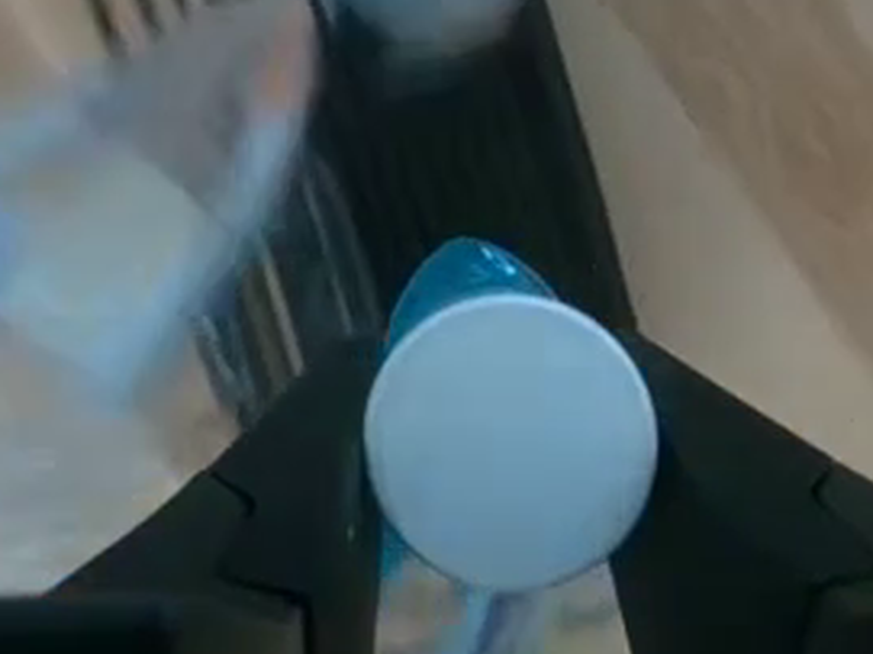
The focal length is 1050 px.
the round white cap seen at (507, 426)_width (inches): 0.9
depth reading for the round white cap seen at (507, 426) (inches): 3.1
